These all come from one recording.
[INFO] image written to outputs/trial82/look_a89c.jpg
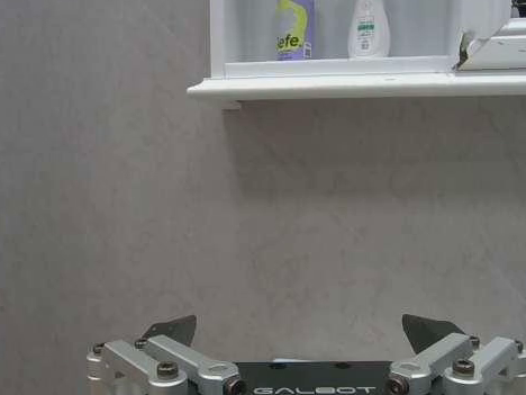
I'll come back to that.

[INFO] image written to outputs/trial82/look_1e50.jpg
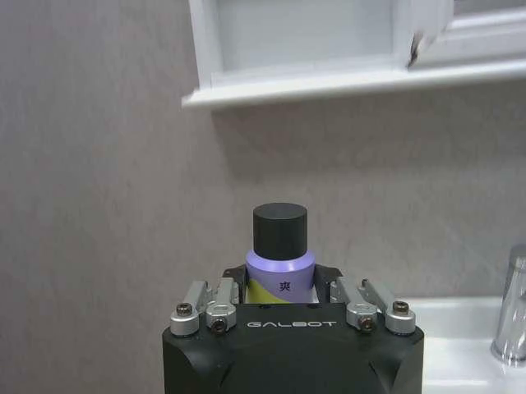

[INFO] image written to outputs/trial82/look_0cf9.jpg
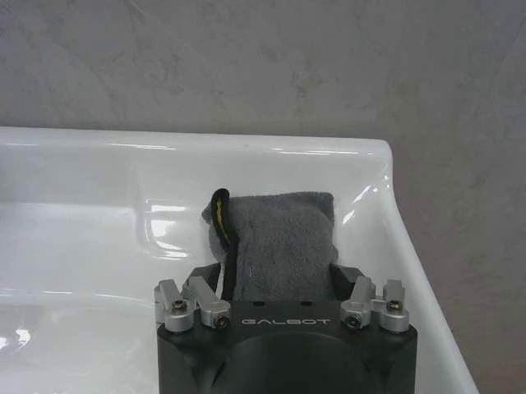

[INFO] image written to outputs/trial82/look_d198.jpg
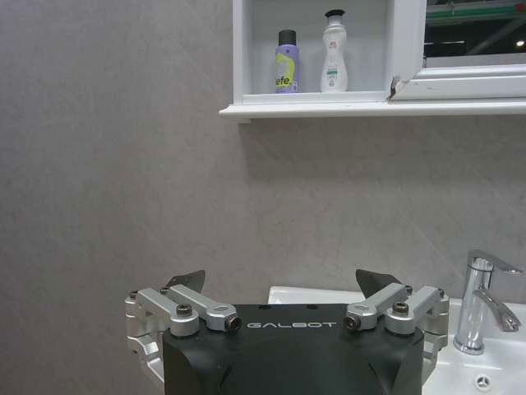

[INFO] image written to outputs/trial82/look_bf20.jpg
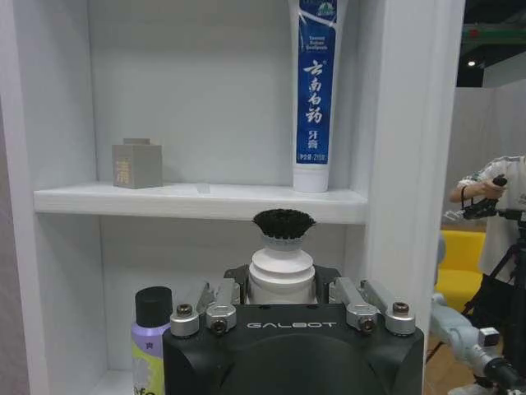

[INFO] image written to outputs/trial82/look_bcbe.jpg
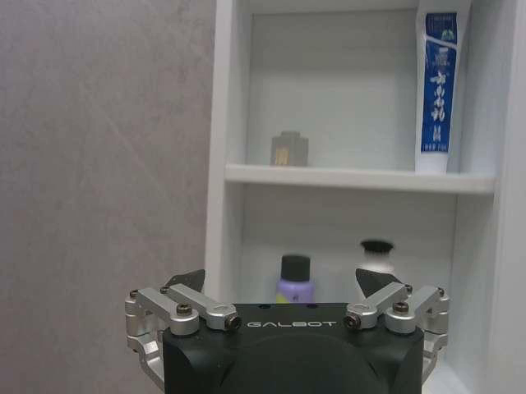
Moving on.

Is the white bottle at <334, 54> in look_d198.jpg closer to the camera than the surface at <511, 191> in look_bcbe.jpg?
No.
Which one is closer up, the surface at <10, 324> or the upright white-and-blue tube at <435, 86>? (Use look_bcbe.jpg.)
The upright white-and-blue tube at <435, 86>.
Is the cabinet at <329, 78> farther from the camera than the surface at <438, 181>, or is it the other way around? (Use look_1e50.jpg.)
The surface at <438, 181>.
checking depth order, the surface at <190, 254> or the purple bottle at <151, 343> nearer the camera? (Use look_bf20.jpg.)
The purple bottle at <151, 343>.
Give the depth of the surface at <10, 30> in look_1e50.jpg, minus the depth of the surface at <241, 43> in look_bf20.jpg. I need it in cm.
22.6 cm.
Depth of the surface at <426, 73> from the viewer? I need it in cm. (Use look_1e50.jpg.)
38.5 cm.
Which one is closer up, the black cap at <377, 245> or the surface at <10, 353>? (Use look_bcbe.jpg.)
The black cap at <377, 245>.
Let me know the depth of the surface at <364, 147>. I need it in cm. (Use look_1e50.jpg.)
52.5 cm.
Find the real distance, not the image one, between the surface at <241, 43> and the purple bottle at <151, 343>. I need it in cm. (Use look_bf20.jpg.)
29.8 cm.
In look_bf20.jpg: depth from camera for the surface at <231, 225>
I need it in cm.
34.5 cm.
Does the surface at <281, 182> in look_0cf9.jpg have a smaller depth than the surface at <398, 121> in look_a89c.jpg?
Yes.
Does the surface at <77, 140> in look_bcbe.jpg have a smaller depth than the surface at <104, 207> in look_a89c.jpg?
Yes.
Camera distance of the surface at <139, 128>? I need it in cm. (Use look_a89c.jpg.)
66.0 cm.
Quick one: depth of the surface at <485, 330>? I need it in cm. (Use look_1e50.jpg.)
54.7 cm.
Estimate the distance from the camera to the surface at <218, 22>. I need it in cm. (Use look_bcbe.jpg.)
33.7 cm.
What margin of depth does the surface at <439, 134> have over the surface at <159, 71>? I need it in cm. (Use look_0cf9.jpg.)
4.5 cm.
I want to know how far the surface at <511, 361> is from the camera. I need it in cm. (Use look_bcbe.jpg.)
27.8 cm.
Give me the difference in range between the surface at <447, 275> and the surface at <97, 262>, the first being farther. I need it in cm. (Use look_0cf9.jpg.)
18.4 cm.
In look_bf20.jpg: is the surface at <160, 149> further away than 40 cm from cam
No.
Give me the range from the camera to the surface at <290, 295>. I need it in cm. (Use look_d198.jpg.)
70.2 cm.
